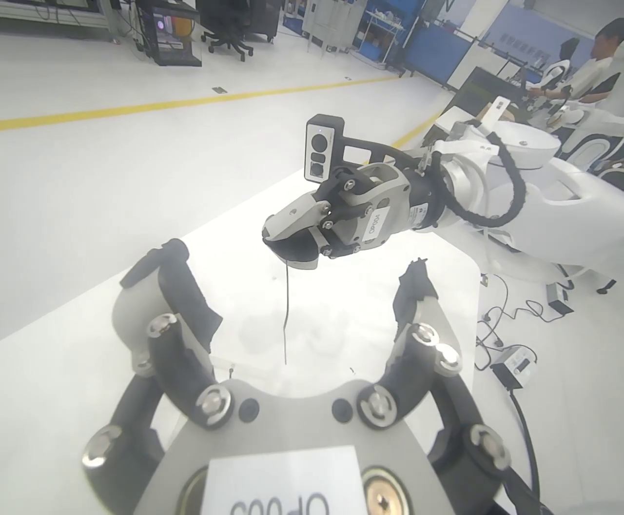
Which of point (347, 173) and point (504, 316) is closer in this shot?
point (347, 173)

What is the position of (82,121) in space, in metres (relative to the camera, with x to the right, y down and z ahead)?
(-1.451, -0.897, 1.445)

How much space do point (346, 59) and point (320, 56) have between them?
766mm

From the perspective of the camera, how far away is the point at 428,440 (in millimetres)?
331

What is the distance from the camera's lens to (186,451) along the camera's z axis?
0.169 feet

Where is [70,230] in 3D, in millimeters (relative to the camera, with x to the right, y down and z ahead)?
(-1090, -121, 1032)

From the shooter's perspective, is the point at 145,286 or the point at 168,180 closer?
the point at 145,286

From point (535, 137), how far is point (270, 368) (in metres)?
0.400

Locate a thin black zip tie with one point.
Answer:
(287, 312)

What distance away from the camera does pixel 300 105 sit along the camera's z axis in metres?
2.586

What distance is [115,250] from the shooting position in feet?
3.418

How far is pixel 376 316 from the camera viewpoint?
43.6 centimetres

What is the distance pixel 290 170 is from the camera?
5.916 feet

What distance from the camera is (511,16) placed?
379.0 centimetres

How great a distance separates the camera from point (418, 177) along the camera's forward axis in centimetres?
18.8

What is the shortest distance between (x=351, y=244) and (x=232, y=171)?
1610mm

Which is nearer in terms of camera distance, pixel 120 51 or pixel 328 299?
pixel 328 299

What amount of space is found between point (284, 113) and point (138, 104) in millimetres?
1313
